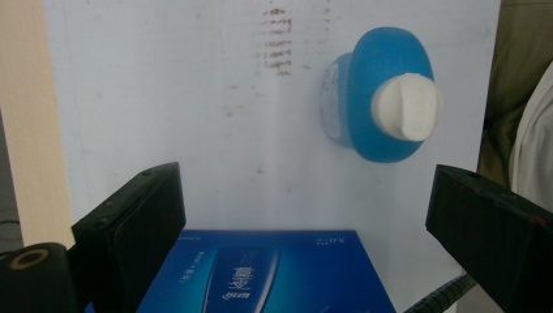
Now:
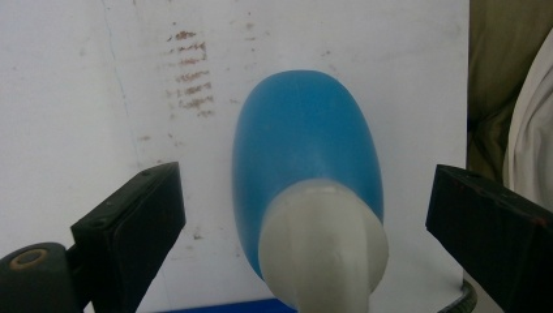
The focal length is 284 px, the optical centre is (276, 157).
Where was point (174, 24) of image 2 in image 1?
[270, 2]
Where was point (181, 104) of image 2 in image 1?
[266, 64]
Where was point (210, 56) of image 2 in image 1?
[294, 30]
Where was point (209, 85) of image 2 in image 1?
[289, 52]
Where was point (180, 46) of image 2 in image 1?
[272, 19]
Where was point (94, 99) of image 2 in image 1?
[200, 52]
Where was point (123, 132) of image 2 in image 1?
[217, 80]
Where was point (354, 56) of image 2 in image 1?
hidden
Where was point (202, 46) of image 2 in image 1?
[289, 21]
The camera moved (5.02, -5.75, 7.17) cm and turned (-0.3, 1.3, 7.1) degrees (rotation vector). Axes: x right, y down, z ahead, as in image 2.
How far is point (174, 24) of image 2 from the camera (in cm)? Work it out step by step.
Match in image 1: (270, 2)
Lens distortion: small
Corrected for the turn = (270, 2) rotated by (0.3, -1.3, -7.1) degrees = (244, 2)
Parallax in x = 244 − 174 = 70 px
Pixels from centre = 244 − 276 = -32 px
Depth = (focal length × move right − pixels from centre × move ahead) / parallax = (284 × 5.02 − (-32) × 7.17) / 70 = (1425.68 − (-229.44)) / 70 = 1655.12 / 70 = 23.6 cm
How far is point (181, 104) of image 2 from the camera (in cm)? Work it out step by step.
Match in image 1: (266, 64)
Lens distortion: small
Corrected for the turn = (266, 64) rotated by (0.3, -1.3, -7.1) degrees = (248, 65)
Parallax in x = 248 − 181 = 67 px
Pixels from centre = 248 − 276 = -28 px
Depth = (focal length × move right − pixels from centre × move ahead) / parallax = (284 × 5.02 − (-28) × 7.17) / 67 = (1425.68 − (-200.76)) / 67 = 1626.44 / 67 = 24.3 cm
